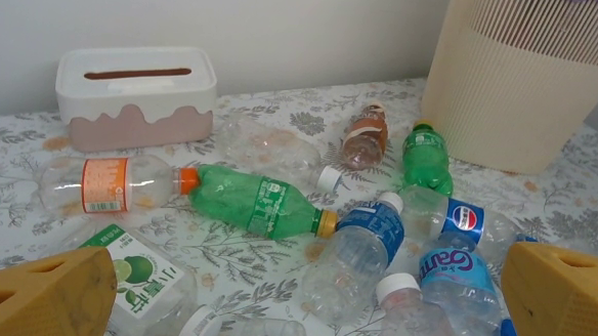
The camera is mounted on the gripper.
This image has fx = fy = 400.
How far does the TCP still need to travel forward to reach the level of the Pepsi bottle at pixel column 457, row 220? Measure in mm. About 284 millimetres.
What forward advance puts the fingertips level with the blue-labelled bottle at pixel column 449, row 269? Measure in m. About 0.222 metres.
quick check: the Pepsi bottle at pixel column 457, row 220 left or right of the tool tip Right.
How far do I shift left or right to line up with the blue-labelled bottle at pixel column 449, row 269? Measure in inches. 5.6 inches to the right.
